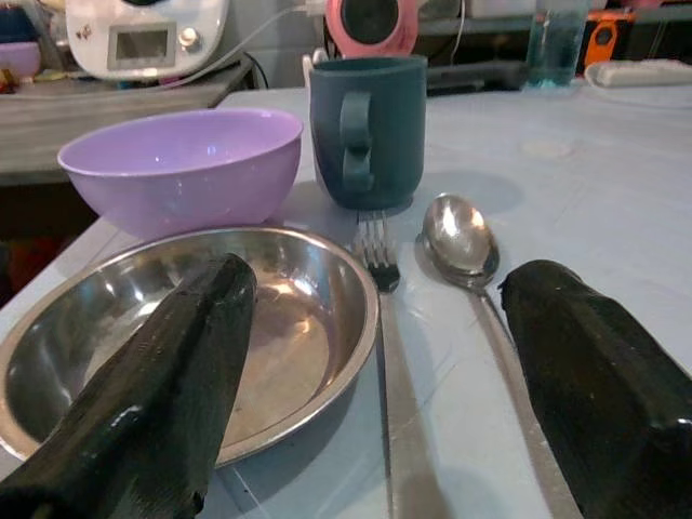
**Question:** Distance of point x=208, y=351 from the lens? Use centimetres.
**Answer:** 7.0

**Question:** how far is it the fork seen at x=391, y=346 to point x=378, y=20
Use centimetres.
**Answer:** 59.2

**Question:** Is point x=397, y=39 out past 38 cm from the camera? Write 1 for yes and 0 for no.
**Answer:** 1

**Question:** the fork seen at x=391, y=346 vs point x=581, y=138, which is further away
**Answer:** point x=581, y=138

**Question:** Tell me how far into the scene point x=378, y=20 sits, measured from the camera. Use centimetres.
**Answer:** 63.9

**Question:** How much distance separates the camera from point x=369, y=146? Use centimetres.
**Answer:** 24.5

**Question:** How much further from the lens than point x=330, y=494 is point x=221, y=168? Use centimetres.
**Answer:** 7.8

